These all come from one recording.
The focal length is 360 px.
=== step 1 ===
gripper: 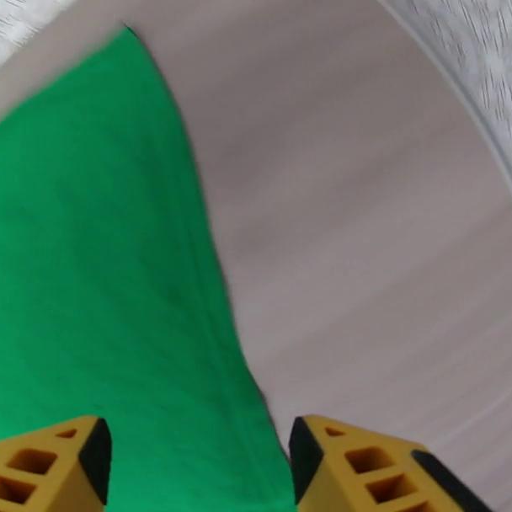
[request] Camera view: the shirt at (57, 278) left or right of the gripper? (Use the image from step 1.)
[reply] Left
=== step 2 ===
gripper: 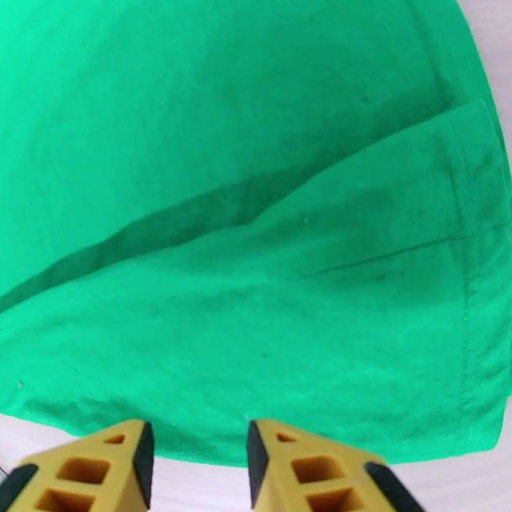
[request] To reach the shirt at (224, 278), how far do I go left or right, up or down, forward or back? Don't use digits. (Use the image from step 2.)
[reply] Right by zero centimetres, then up by two centimetres, then forward by six centimetres
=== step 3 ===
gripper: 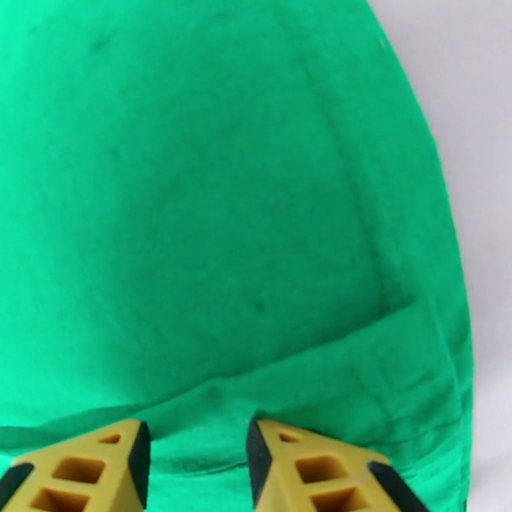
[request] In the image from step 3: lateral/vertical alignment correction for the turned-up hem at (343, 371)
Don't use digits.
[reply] Right by three centimetres, then up by three centimetres
